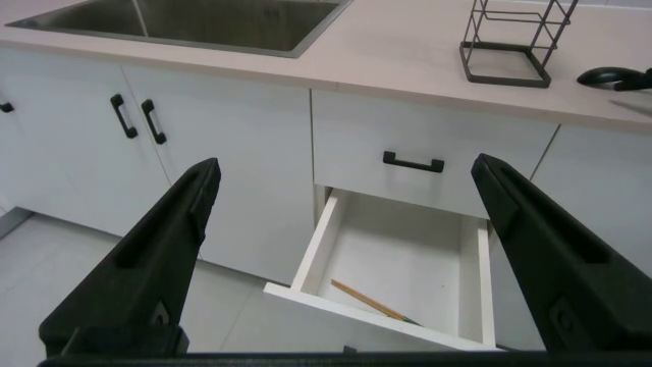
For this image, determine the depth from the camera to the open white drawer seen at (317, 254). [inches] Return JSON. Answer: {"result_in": 24.9}
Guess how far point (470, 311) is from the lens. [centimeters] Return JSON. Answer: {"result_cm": 60.3}
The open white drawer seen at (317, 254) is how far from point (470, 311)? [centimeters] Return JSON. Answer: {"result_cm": 29.5}
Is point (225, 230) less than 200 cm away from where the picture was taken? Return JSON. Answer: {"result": true}
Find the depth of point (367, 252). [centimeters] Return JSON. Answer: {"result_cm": 77.5}
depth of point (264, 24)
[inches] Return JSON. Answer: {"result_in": 36.4}
